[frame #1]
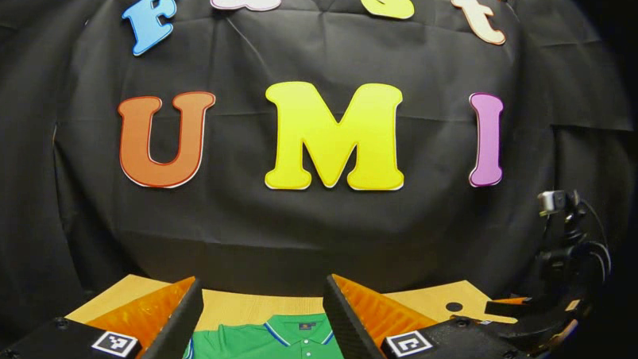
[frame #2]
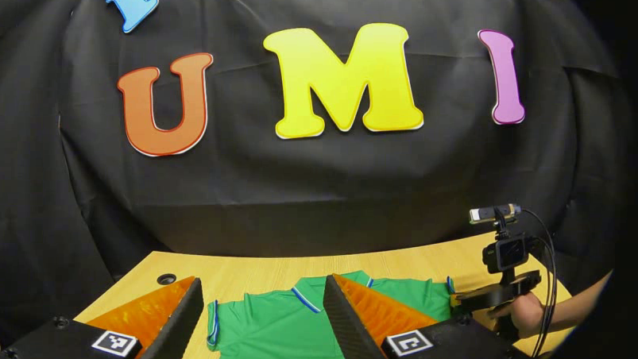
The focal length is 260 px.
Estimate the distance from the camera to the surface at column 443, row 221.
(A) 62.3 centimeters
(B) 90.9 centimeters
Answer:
A
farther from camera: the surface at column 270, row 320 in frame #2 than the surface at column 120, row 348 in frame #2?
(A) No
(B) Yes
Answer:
B
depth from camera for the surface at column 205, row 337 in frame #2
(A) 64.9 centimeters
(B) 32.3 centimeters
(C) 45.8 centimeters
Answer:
B
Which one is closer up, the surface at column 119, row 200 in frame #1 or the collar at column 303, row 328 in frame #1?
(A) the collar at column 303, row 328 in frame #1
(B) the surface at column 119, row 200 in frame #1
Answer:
A
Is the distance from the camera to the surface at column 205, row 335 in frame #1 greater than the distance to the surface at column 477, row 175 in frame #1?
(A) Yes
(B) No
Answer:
B
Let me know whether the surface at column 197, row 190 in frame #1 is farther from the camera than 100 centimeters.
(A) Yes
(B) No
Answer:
B
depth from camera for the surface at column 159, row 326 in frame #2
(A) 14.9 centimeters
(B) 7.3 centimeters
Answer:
B
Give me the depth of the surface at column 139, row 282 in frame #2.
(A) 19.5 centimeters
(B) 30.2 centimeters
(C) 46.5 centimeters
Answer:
C
